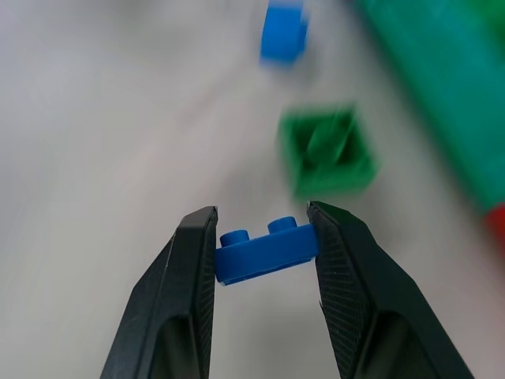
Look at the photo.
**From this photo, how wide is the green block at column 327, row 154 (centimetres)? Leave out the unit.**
3.8

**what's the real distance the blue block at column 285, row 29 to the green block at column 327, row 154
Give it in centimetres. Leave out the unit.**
7.4

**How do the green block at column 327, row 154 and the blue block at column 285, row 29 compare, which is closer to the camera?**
green block

